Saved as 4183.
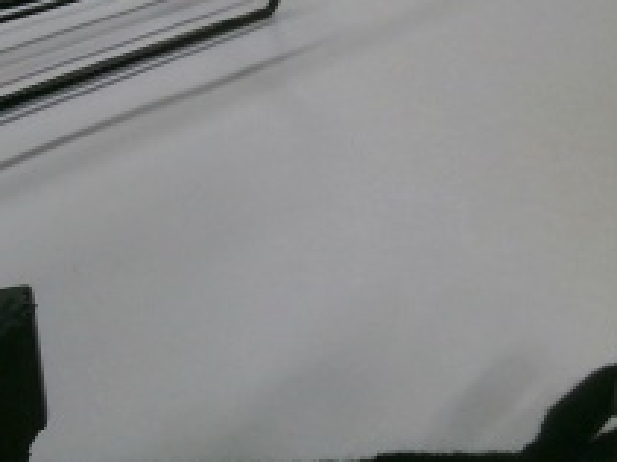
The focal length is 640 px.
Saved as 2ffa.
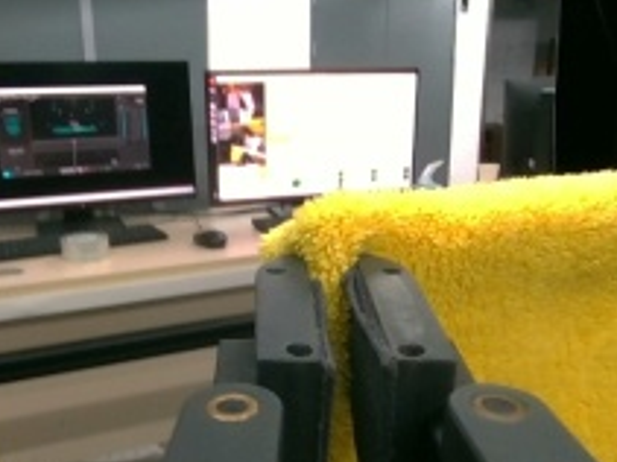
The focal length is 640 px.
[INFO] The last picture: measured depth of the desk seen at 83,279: 121 cm.
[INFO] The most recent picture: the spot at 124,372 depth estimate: 131 cm.
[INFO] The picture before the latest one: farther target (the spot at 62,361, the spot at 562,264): The spot at 562,264.
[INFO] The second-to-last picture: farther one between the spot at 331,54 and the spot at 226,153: The spot at 331,54.
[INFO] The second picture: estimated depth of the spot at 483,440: 6 cm.
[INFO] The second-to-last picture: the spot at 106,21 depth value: 26 cm.
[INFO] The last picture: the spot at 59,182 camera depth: 153 cm.
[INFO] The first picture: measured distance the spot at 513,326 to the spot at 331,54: 13 cm.
